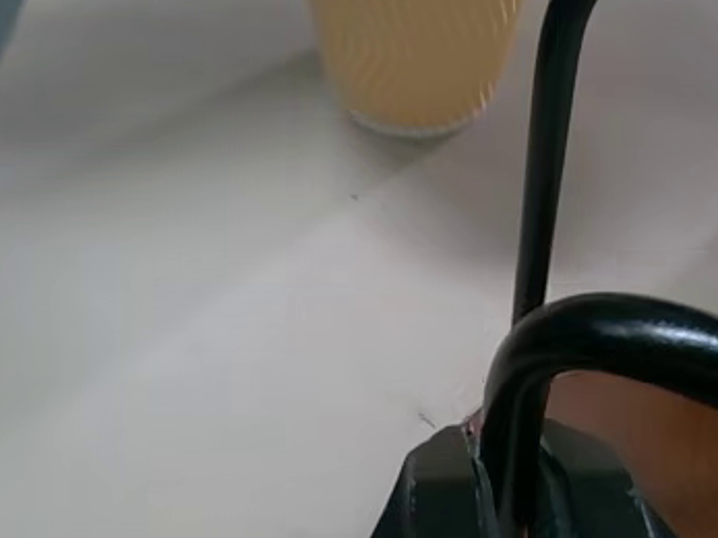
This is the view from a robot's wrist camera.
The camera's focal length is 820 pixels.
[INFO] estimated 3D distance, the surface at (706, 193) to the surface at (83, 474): 184 mm
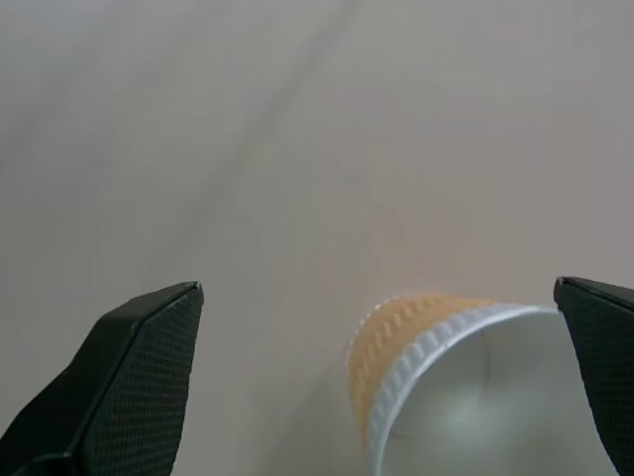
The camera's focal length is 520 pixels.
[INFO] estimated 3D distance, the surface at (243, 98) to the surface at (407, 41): 65 mm
